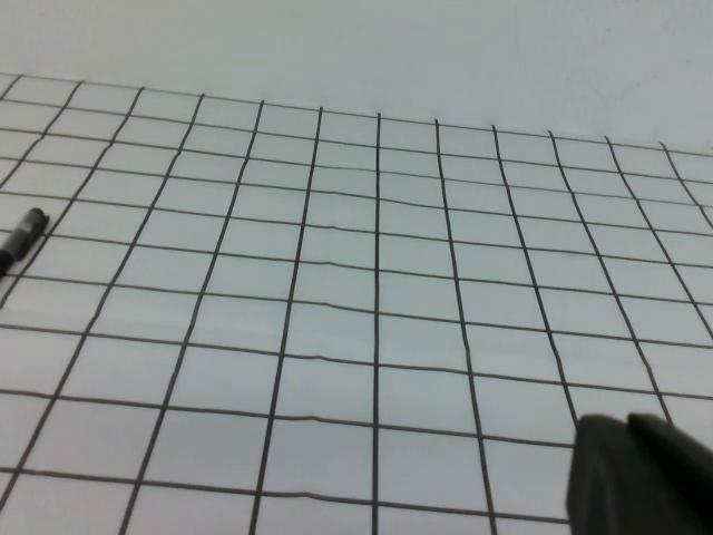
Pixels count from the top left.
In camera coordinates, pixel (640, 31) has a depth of 50.3 cm.
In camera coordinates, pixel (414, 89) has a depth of 54.0 cm.
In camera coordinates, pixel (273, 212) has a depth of 43.8 cm.
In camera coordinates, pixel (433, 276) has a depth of 40.5 cm.
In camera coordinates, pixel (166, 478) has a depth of 28.1 cm.
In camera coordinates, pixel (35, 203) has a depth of 41.5 cm.
